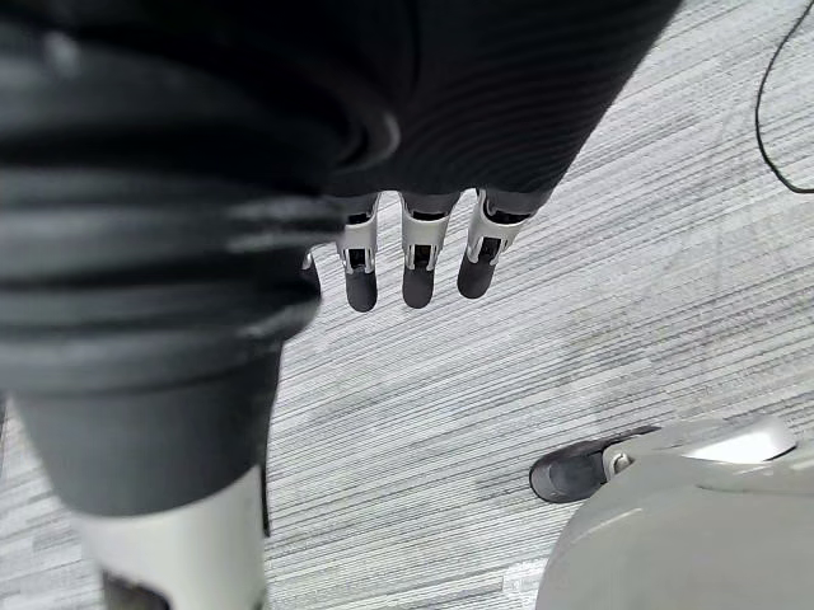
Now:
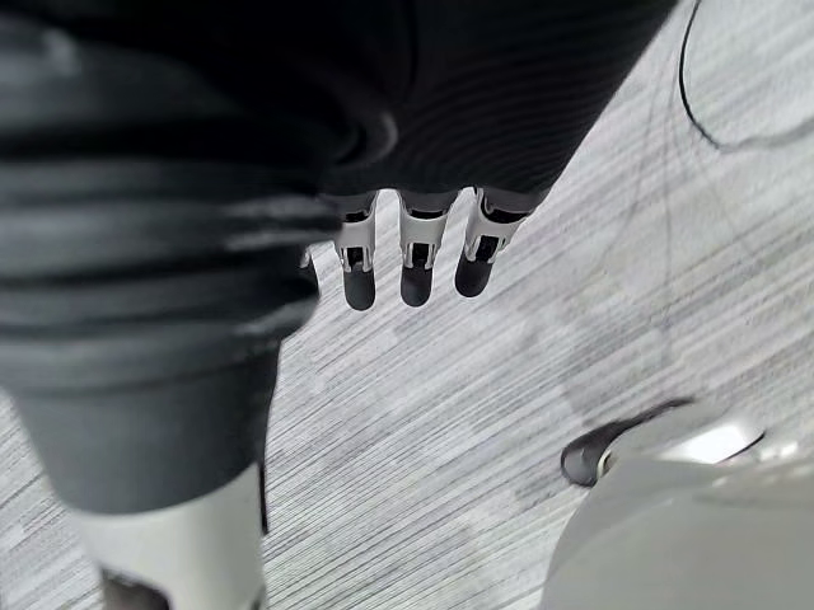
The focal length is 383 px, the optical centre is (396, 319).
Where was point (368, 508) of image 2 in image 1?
[340, 465]
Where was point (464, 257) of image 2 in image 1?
on the gripper
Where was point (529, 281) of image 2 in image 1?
[539, 289]
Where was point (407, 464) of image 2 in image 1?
[385, 433]
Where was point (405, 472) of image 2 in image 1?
[381, 440]
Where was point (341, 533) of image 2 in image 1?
[311, 481]
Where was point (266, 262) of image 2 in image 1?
on the gripper
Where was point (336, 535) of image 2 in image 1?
[306, 482]
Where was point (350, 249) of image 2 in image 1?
on the gripper
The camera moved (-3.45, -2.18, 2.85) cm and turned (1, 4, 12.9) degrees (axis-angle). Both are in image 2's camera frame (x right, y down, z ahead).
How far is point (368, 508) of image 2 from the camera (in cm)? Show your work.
In image 1: (340, 465)
Lens distortion: small
Corrected for the turn = (340, 465) rotated by (-1, -4, -12.9) degrees = (348, 486)
Disparity in y = 486 - 508 = -22 px
Pixels from centre = 486 - 319 = 167 px
Depth = (focal length * move down - pixels from centre * move ahead) / disparity = (383 * (-2.18) - 167 * 2.85) / (-22) = (-834.94 - 475.95) / (-22) = -1310.89 / (-22) = 59.6 cm
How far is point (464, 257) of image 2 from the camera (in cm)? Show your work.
In image 1: it moves with the camera, so can't triangulate
Depth: about 16.2 cm
